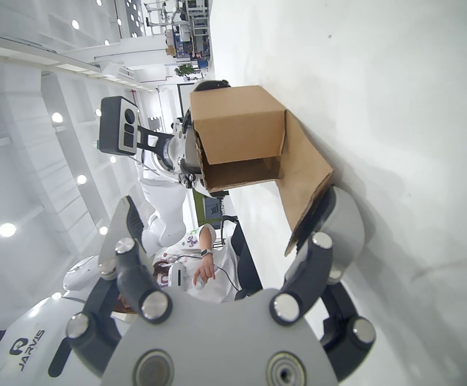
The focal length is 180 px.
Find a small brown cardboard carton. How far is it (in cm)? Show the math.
Position in the image: (249, 140)
Edges: (226, 189), (289, 112)
Apparent size = sqrt((289 - 226)^2 + (189 - 112)^2) = 99 px
Actual size ≈ 8.2 cm
Distance from the camera = focal length * actual size / apparent size = 180 * 8.2 / 99 = 14.9 cm
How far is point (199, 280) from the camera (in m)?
0.74
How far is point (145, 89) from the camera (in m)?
5.91
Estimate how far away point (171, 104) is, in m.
6.08
